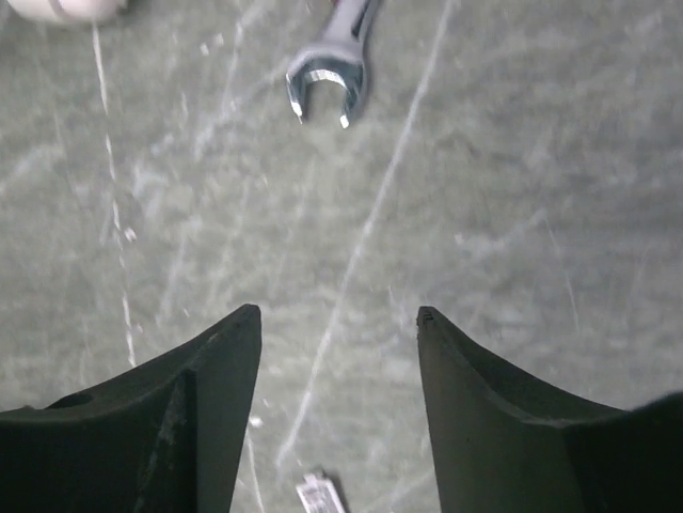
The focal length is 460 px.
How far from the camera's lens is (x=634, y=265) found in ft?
0.77

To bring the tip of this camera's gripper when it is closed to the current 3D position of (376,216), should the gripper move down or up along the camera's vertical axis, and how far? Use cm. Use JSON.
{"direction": "up", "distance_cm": 4.0}

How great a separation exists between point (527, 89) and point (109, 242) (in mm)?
264

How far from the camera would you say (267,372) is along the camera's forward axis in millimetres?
291

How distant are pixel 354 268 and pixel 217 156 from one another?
0.343ft

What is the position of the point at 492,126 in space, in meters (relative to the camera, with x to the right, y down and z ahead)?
(0.079, -0.068, 0.240)

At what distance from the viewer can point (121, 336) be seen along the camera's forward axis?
31.0 centimetres

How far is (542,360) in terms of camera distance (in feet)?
0.83

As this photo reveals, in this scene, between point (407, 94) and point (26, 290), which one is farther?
point (26, 290)

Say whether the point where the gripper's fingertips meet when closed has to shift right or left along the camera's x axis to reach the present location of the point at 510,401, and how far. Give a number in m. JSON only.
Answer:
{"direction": "right", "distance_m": 0.028}

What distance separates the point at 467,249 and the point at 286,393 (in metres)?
0.14

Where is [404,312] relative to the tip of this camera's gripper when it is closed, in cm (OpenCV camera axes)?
(3.8, 1.4, 11.6)

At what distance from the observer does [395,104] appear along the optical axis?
0.25m

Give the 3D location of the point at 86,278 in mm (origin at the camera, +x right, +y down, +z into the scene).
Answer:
(-167, 14, 308)

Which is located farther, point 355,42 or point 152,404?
point 355,42

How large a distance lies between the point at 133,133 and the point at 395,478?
265 mm

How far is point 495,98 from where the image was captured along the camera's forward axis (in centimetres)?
23.7

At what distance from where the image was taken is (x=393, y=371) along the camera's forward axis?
0.27m

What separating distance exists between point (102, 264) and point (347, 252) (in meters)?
0.16

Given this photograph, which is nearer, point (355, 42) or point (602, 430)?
point (602, 430)

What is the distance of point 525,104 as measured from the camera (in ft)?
0.77

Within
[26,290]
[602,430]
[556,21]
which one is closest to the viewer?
[602,430]

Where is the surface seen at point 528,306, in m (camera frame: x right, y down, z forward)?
(0.103, 0.027, 0.251)

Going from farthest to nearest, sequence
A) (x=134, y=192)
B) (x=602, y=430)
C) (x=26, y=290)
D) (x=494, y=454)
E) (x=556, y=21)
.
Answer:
(x=26, y=290)
(x=134, y=192)
(x=556, y=21)
(x=494, y=454)
(x=602, y=430)

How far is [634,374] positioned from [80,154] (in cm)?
35.0

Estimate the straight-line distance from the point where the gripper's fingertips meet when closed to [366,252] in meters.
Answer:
0.12

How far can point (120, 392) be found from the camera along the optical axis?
8.0cm
